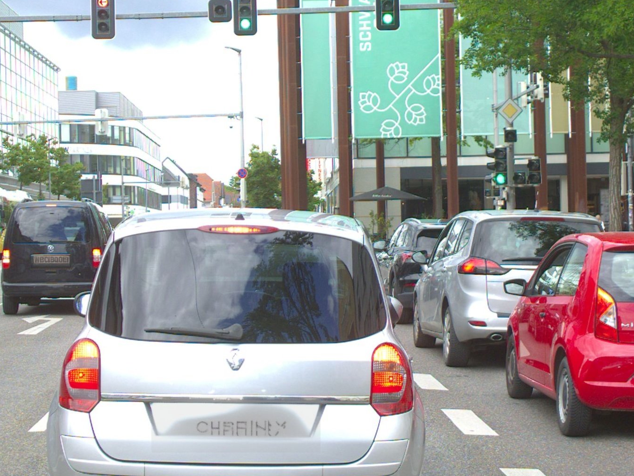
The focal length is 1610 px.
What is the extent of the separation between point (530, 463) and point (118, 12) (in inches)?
1003

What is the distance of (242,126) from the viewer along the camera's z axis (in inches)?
2567

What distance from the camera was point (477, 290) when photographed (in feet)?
53.6

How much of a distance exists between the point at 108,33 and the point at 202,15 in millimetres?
2071

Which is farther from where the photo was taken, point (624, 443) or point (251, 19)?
point (251, 19)

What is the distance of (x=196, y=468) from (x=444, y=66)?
59.2 meters

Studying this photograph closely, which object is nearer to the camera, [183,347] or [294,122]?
[183,347]

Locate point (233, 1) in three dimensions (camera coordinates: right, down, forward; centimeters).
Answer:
(-179, -505, 3446)

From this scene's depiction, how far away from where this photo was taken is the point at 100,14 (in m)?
34.7

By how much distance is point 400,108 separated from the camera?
64938mm

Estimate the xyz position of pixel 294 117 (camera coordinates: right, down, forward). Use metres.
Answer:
(-1.10, -5.84, 78.61)

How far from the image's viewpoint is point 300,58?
70.8 m

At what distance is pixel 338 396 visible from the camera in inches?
264

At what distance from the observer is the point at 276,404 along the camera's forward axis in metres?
6.72

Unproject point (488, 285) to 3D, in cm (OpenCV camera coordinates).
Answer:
(173, 48, 1627)

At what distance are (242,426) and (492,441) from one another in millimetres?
4882

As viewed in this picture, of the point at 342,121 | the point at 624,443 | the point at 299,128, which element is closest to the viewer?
the point at 624,443

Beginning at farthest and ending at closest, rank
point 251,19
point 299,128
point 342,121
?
point 299,128
point 342,121
point 251,19

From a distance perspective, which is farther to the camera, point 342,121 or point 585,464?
point 342,121

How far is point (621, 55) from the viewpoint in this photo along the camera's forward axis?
26186 mm

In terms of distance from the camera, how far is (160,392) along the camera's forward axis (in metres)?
6.68

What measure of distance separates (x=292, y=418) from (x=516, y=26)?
2047cm

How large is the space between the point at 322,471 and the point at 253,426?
34 centimetres
